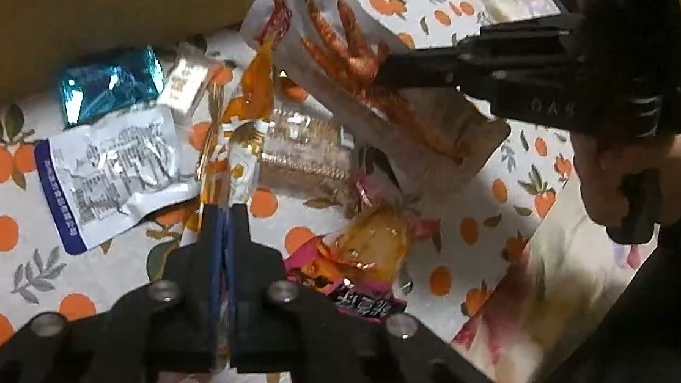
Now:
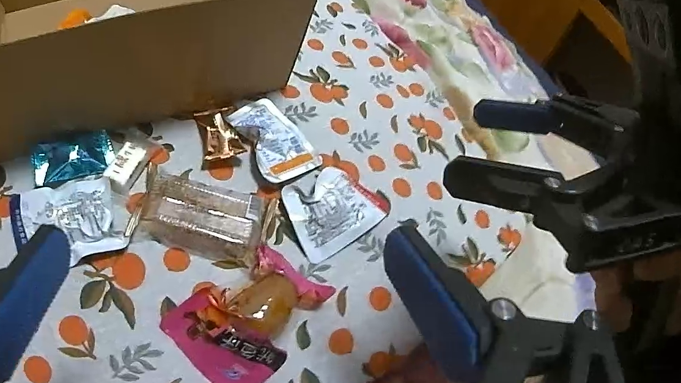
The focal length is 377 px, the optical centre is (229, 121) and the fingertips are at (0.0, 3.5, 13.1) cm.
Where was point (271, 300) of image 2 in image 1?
[391, 242]
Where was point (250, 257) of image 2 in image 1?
[344, 192]
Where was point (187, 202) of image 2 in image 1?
[273, 129]
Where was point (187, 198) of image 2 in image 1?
[272, 124]
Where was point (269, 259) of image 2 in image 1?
[370, 192]
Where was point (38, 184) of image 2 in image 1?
[71, 123]
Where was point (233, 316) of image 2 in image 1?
[349, 267]
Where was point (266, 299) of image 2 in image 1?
[385, 241]
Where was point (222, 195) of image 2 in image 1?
[306, 119]
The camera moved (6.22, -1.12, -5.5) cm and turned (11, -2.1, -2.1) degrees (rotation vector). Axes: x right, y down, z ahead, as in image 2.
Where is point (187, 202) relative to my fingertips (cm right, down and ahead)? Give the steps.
Match in image 1: (273, 129)
Lens distortion: small
With the camera's turn undone = (273, 129) rotated by (-11, 2.1, 2.1) degrees = (287, 205)
Disparity in x = 287 − 187 = 100 px
Pixels from centre = 287 − 229 = 58 px
Depth = (focal length × move right − pixels from centre × move ahead) / disparity = (377 × 6.22 − 58 × (-5.5)) / 100 = (2344.94 − (-319)) / 100 = 2663.94 / 100 = 26.6 cm
Right of the camera ≈ -3.0 cm
Down from the camera ≈ 5.9 cm
From the fingertips = (right, down, depth) − fingertips = (-3.0, 5.9, 26.6) − (0.0, 3.5, 13.1) = (-3.0, 2.4, 13.5) cm
Between the fingers? no
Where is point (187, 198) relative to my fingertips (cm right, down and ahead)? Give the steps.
Match in image 1: (272, 124)
Lens distortion: small
With the camera's turn undone = (272, 124) rotated by (-11, 2.1, 2.1) degrees = (286, 199)
Disparity in x = 286 − 187 = 99 px
Pixels from centre = 286 − 229 = 57 px
Depth = (focal length × move right − pixels from centre × move ahead) / disparity = (377 × 6.22 − 57 × (-5.5)) / 99 = (2344.94 − (-313.5)) / 99 = 2658.44 / 99 = 26.9 cm
Right of the camera = (x − centre x) × depth / focal length = (187 − 229) × 26.9 / 377 = -3.0 cm
Down from the camera = (y − centre y) × depth / focal length = (198 − 121) × 26.9 / 377 = 5.5 cm
From the fingertips = (right, down, depth) − fingertips = (-3.0, 5.5, 26.9) − (0.0, 3.5, 13.1) = (-3.0, 2.0, 13.8) cm
Between the fingers? no
